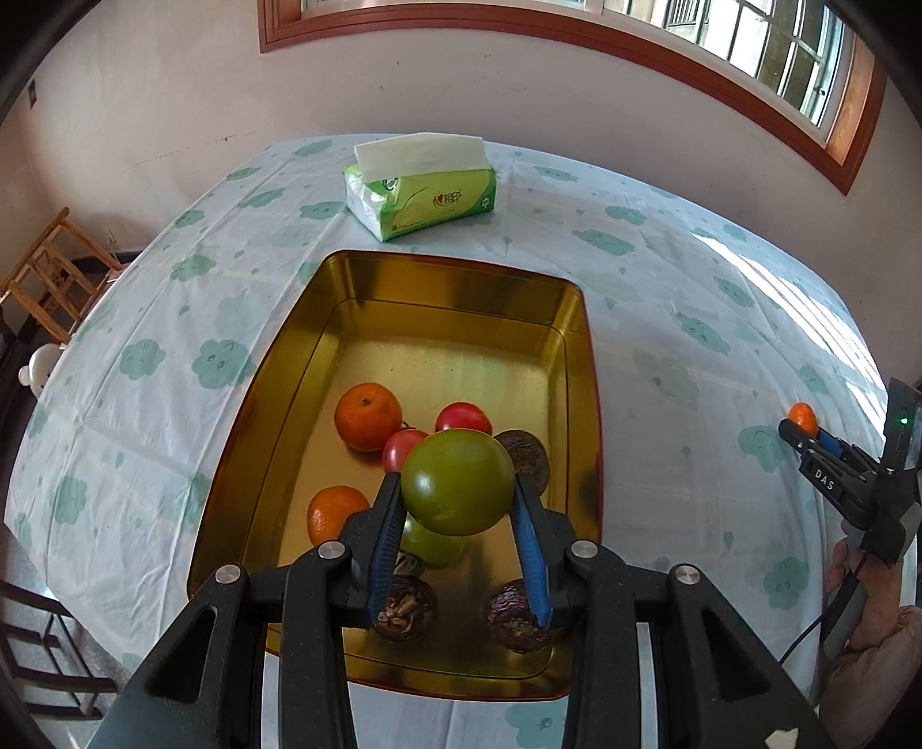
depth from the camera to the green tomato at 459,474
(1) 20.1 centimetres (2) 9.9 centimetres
2
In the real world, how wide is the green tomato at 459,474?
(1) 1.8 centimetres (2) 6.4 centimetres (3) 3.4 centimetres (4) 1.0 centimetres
3
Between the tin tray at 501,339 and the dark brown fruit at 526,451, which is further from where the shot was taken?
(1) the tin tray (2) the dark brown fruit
1
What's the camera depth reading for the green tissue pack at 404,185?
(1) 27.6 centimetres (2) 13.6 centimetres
1
